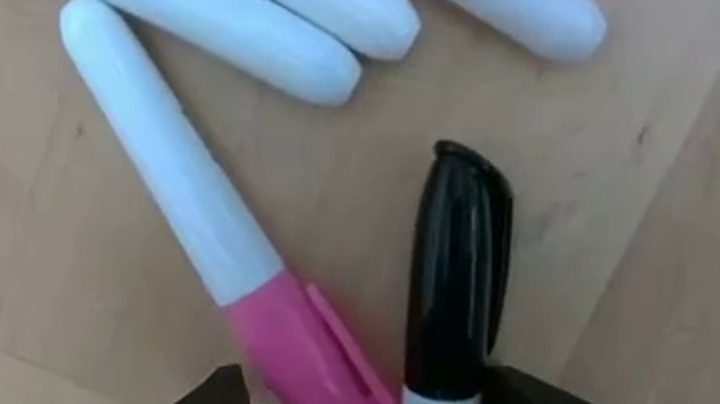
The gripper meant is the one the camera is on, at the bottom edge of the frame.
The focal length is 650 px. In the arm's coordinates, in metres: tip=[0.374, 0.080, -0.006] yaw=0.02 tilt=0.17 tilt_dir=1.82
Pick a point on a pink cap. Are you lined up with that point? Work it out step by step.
Pink cap: pixel (315, 375)
Where the gripper would land: (363, 389)
Offset right in the image ≈ -0.009 m
Offset up in the image ≈ 0.005 m
Image right, in the arm's axes = (cos(yaw), sin(yaw)) = (cos(0.02), sin(0.02)) = (1.000, 0.020)
Image up, in the arm's axes = (-sin(yaw), cos(yaw)) = (-0.020, 1.000)
Move = offset right * image right + offset up * image up = -0.009 * (1.000, 0.020) + 0.005 * (-0.020, 1.000) = (-0.009, 0.005) m
Target = tip + move = (0.374, 0.080) + (-0.009, 0.005) = (0.365, 0.085) m
Length of the move = sqrt((-0.009)^2 + 0.005^2) = 0.010 m
Lined up (within 0.02 m)? 0.010 < 0.02, so yes
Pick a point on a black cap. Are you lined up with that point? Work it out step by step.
Black cap: pixel (453, 291)
Where the gripper would land: (363, 389)
Offset right in the image ≈ 0.012 m
Offset up in the image ≈ 0.019 m
Image right, in the arm's axes = (cos(yaw), sin(yaw)) = (cos(0.02), sin(0.02)) = (1.000, 0.020)
Image up, in the arm's axes = (-sin(yaw), cos(yaw)) = (-0.020, 1.000)
Move = offset right * image right + offset up * image up = 0.012 * (1.000, 0.020) + 0.019 * (-0.020, 1.000) = (0.012, 0.019) m
Target = tip + move = (0.374, 0.080) + (0.012, 0.019) = (0.386, 0.099) m
Length of the move = sqrt(0.012^2 + 0.019^2) = 0.022 m
Lined up (within 0.02 m)? 0.022 >= 0.02, so no
